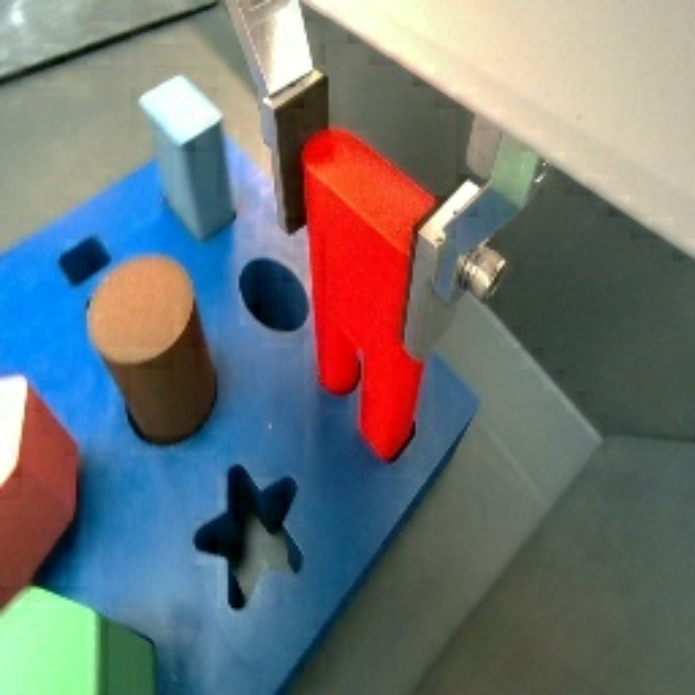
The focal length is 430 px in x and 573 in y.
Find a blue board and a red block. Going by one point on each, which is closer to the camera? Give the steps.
Blue board: pixel (131, 555), depth ≈ 17.0 cm
Red block: pixel (362, 210), depth ≈ 12.5 cm
Compare the depths: 12.5 < 17.0
Closer to the camera: red block
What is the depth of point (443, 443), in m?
0.20
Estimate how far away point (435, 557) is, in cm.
22.7
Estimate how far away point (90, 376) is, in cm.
20.2
